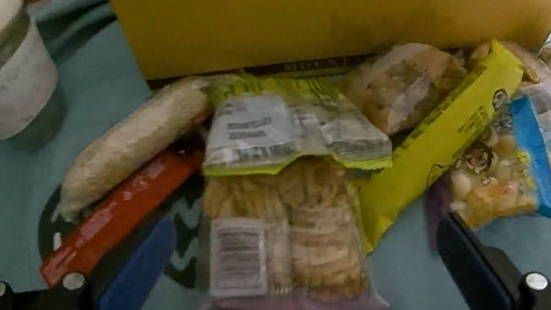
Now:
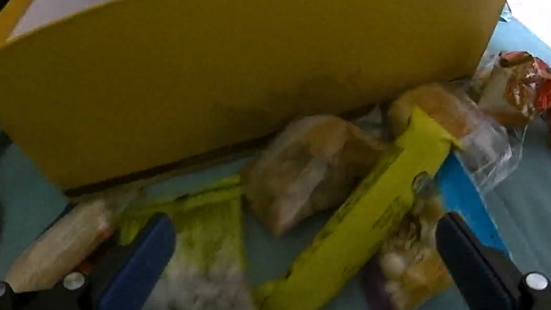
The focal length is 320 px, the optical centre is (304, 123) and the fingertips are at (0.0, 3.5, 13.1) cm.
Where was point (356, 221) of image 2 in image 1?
[444, 124]
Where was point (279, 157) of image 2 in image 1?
[386, 72]
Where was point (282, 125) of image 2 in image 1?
[377, 48]
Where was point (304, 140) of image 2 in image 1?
[410, 61]
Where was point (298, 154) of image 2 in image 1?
[404, 72]
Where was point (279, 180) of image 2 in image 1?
[387, 91]
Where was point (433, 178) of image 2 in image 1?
[509, 103]
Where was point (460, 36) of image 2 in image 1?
[535, 5]
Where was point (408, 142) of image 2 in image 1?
[490, 63]
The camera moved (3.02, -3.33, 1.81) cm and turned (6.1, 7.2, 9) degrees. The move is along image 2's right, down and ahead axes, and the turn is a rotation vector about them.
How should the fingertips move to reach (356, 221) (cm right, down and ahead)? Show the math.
Match in image 1: (444, 124)
Lens distortion: too large to triangulate
Depth ≈ 13.3 cm
Right of the camera ≈ 2.2 cm
Down from the camera ≈ 4.3 cm
From the fingertips = (right, down, depth) - fingertips = (2.2, 4.3, 13.3) - (0.0, 3.5, 13.1) = (2.2, 0.8, 0.2) cm
Between the fingers? maybe
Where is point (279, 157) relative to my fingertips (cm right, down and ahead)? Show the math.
Match in image 1: (386, 72)
Lens distortion: small
Without the rotation = (386, 72) rotated by (-6.1, -7.2, -9) degrees = (338, 98)
Parallax in x = 338 - 279 = 59 px
Pixels from centre = 338 - 304 = 34 px
Depth = (focal length · move right - pixels from centre · move ahead) / parallax = (320 · 3.02 - 34 · 1.81) / 59 = (966.4 - 61.54) / 59 = 904.86 / 59 = 15.3 cm
Right of the camera = (x - centre x) · depth / focal length = (279 - 304) · 15.3 / 320 = -1.2 cm
Down from the camera = (y - centre y) · depth / focal length = (157 - 123) · 15.3 / 320 = 1.6 cm
From the fingertips = (right, down, depth) - fingertips = (-1.2, 1.6, 15.3) - (0.0, 3.5, 13.1) = (-1.2, -1.9, 2.2) cm
Between the fingers? no
